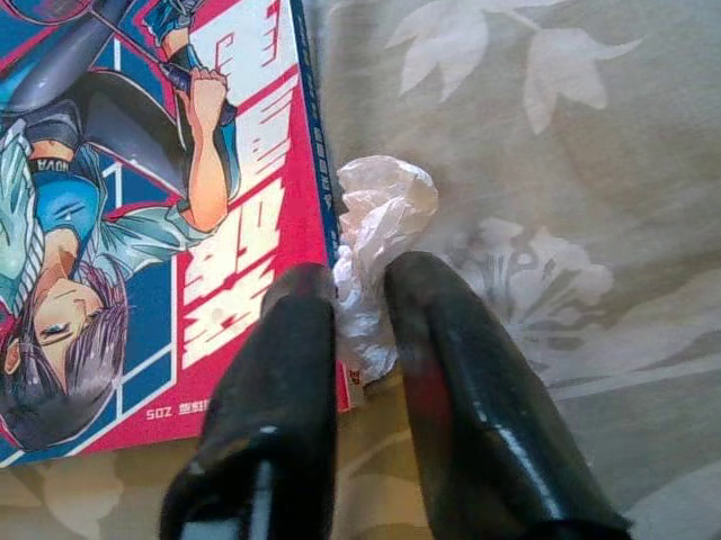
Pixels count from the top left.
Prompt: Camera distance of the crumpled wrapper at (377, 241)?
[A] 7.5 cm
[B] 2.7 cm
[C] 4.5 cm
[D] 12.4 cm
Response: D

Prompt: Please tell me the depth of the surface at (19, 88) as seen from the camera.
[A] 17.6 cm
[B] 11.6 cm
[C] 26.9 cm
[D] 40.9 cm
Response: A

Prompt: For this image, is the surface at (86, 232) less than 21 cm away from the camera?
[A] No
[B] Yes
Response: B

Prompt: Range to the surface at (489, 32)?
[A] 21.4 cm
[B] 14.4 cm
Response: B

